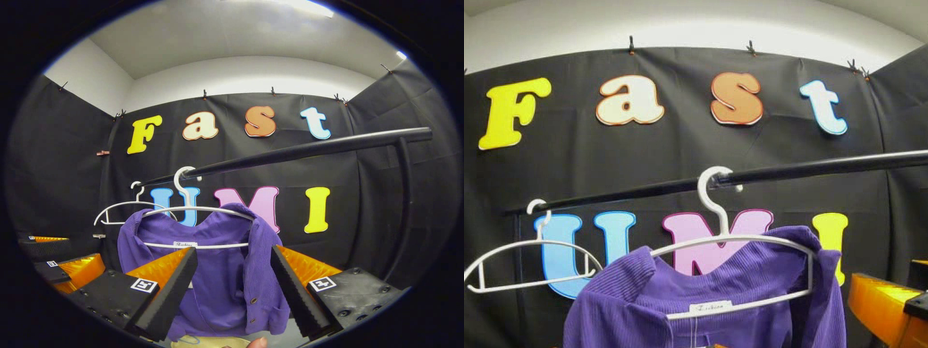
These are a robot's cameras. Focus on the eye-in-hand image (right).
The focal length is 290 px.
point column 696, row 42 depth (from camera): 1276 mm
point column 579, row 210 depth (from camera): 838 mm
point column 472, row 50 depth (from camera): 1138 mm
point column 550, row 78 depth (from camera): 1000 mm
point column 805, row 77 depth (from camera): 1158 mm
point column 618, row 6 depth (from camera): 1374 mm
